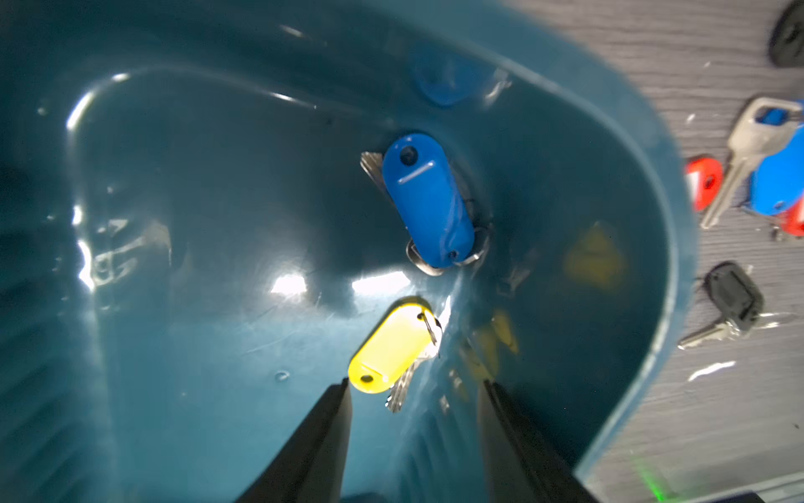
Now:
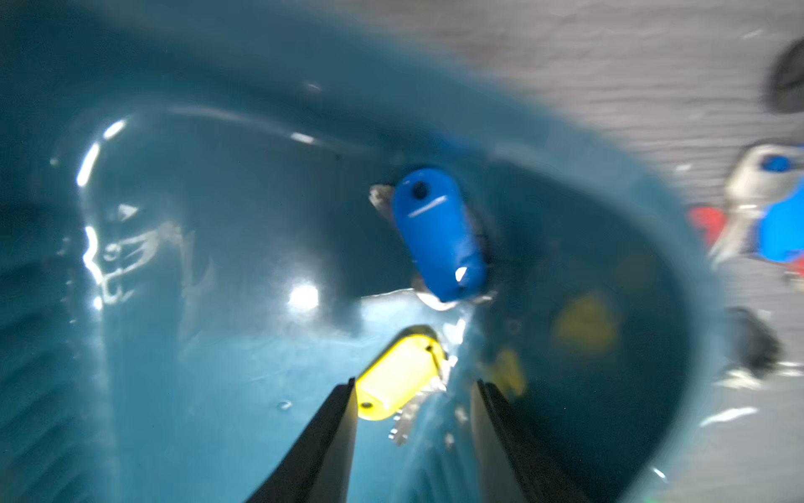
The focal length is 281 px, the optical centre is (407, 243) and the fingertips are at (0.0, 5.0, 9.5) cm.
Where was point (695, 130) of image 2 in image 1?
[703, 79]
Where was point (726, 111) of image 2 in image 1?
[731, 62]
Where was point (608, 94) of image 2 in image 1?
[628, 37]
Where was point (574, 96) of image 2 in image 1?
[596, 36]
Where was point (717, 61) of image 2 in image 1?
[727, 10]
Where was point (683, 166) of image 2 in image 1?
[690, 115]
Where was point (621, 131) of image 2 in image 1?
[638, 75]
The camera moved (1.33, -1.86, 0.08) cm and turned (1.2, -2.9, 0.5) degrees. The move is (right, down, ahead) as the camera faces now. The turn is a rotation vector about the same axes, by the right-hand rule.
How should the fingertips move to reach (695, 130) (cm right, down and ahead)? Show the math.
In image 1: (703, 79)
Lens distortion: small
Without the rotation = (703, 79) rotated by (-1.2, 2.9, -0.5) degrees = (729, 75)
Shift in y = 75 - 130 = -55 px
Pixels from centre = 75 - 243 = -168 px
Depth = (focal length × move down - pixels from centre × move ahead) / shift = (281 × (-1.86) - (-168) × 0.08) / (-55) = (-522.66 - (-13.44)) / (-55) = -509.22 / (-55) = 9.3 cm
Right of the camera ≈ 9.5 cm
Down from the camera ≈ -3.5 cm
Offset = (right, down, depth) - fingertips = (9.5, -3.5, 9.3) - (0.0, 5.0, 9.5) = (9.5, -8.5, -0.2) cm
Between the fingers? no
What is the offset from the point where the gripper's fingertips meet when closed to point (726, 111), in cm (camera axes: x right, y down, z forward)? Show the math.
In image 1: (731, 62)
Lens distortion: small
Without the rotation = (731, 62) rotated by (-1.2, 2.9, -0.5) degrees = (760, 56)
Shift in y = 56 - 111 = -55 px
Pixels from centre = 56 - 243 = -187 px
Depth = (focal length × move down - pixels from centre × move ahead) / shift = (281 × (-1.86) - (-187) × 0.08) / (-55) = (-522.66 - (-14.96)) / (-55) = -507.7 / (-55) = 9.2 cm
Right of the camera ≈ 10.5 cm
Down from the camera ≈ -4.1 cm
Offset = (right, down, depth) - fingertips = (10.5, -4.1, 9.2) - (0.0, 5.0, 9.5) = (10.5, -9.1, -0.3) cm
Between the fingers? no
